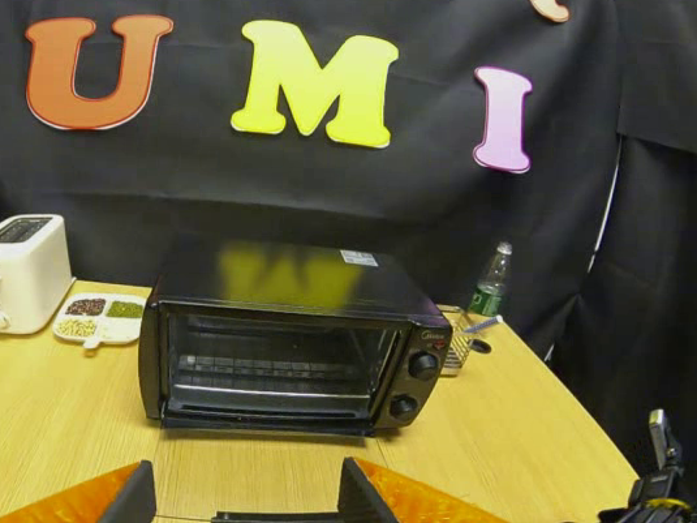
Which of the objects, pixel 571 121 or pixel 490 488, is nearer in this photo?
pixel 490 488

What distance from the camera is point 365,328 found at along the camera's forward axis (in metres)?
0.396

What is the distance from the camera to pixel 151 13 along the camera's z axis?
597mm

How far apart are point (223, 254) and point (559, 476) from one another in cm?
53.8

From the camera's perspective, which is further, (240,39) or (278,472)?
(240,39)

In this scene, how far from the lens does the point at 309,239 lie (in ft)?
2.754

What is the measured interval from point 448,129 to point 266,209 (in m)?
0.434

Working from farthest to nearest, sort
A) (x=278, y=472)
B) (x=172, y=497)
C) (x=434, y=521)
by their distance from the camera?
(x=278, y=472) > (x=172, y=497) > (x=434, y=521)

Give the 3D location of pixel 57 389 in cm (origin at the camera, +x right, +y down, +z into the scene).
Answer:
(-34.8, 17.5, 39.4)

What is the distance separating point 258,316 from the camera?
365 mm

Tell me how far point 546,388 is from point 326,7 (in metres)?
0.887

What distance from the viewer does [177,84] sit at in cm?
67.5

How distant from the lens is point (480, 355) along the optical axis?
679 millimetres

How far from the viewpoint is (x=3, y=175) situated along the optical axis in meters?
0.581

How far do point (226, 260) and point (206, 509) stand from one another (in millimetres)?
306

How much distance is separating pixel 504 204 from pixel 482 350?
0.411m

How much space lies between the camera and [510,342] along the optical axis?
0.742 m

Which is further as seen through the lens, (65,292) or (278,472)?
(65,292)

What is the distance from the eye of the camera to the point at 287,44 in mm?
713

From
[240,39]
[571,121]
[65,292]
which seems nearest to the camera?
[65,292]

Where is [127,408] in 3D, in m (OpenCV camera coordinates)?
(-0.251, 0.194, 0.404)

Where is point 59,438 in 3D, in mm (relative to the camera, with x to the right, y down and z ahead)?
(-298, 213, 323)

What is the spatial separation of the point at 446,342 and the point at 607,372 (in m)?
0.793
